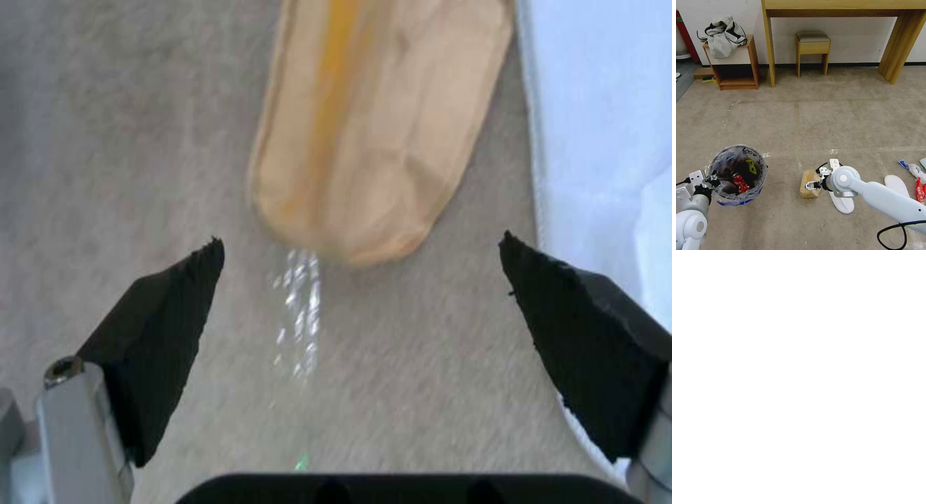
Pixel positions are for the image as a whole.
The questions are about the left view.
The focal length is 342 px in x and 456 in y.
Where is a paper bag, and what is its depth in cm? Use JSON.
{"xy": [377, 117], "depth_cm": 16.3}
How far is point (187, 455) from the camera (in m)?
0.290
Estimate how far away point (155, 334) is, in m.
0.083
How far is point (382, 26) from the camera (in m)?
0.154
